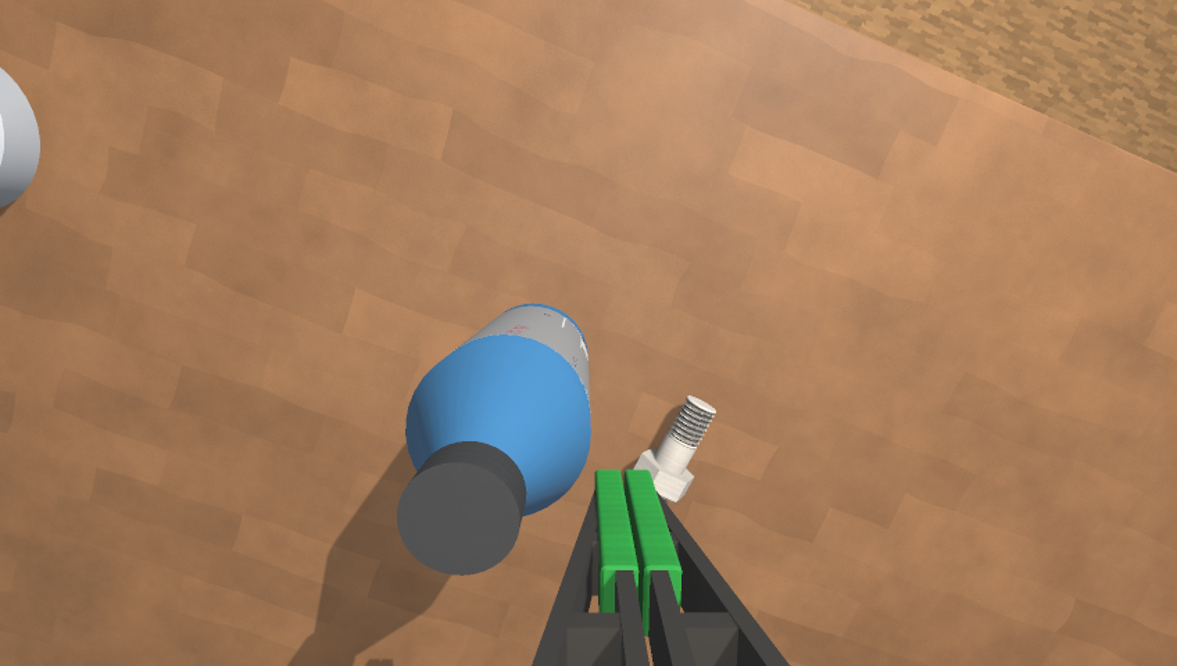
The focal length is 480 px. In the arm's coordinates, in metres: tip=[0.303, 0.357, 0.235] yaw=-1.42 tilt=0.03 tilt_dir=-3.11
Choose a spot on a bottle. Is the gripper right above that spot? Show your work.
Bottle: pixel (503, 411)
Where the gripper would land: (598, 345)
Gap right in the image: about -0.034 m
Gap up in the image: about 0.011 m, after correcting for the viewing angle (in raw pixels, the point is below the landing spot)
Image right, in the arm's axes = (cos(yaw), sin(yaw)) = (cos(-1.42), sin(-1.42)) = (0.150, -0.989)
Image up, in the arm's axes = (-sin(yaw), cos(yaw)) = (0.989, 0.150)
Move = gap right * image right + gap up * image up = -0.034 * (0.150, -0.989) + 0.011 * (0.989, 0.150) = (0.006, 0.035) m
New position = tip + move = (0.303, 0.357) + (0.006, 0.035) = (0.309, 0.392) m
Length of the move = sqrt(0.006^2 + 0.035^2) = 0.036 m
Lined up (within 0.02 m)? 0.036 >= 0.02, so no
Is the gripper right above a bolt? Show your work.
Bolt: pixel (678, 450)
Where the gripper would land: (598, 345)
Gap right in the image: about 0.046 m
Gap up in the image: about -0.057 m
Image right, in the arm's axes = (cos(yaw), sin(yaw)) = (cos(-1.42), sin(-1.42)) = (0.150, -0.989)
Image up, in the arm's axes = (-sin(yaw), cos(yaw)) = (0.989, 0.150)
Move = gap right * image right + gap up * image up = 0.046 * (0.150, -0.989) + (-0.057) * (0.989, 0.150) = (-0.049, -0.054) m
New position = tip + move = (0.303, 0.357) + (-0.049, -0.054) = (0.254, 0.303) m
Length of the move = sqrt((-0.049)^2 + (-0.054)^2) = 0.073 m
Lined up (within 0.02 m)? 0.073 >= 0.02, so no
